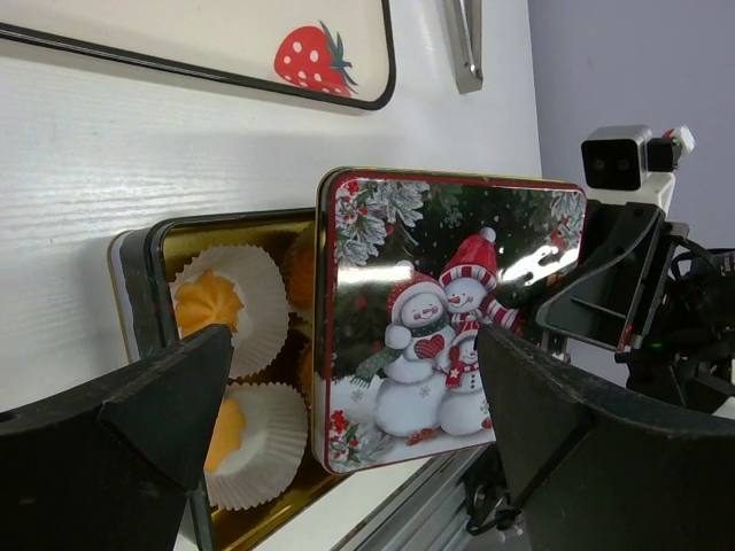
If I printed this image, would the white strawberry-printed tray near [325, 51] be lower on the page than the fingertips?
No
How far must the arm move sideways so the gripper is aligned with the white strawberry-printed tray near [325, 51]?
Left 28 millimetres
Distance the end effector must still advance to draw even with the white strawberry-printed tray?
272 millimetres
